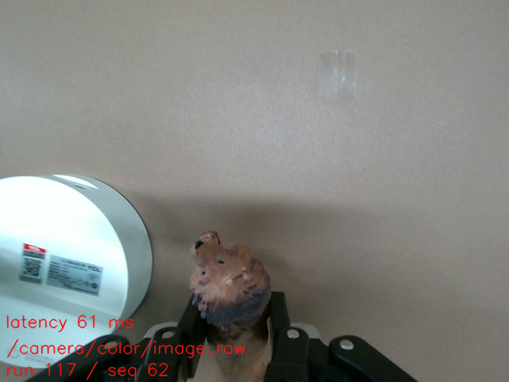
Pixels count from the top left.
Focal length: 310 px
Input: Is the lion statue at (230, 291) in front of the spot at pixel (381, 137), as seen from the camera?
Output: Yes
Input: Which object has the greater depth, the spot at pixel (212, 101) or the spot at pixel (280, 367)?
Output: The spot at pixel (212, 101)
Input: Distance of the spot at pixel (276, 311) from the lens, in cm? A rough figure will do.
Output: Approx. 14 centimeters
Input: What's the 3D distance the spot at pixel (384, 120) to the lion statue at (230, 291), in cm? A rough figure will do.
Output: Approx. 15 centimeters
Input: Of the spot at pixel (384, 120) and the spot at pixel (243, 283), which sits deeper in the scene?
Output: The spot at pixel (384, 120)
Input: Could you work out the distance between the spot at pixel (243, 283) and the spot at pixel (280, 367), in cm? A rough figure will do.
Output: Approx. 4 centimeters
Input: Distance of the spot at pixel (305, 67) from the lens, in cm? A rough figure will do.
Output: Approx. 20 centimeters
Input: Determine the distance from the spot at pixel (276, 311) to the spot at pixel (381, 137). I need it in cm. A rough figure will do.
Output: Approx. 13 centimeters
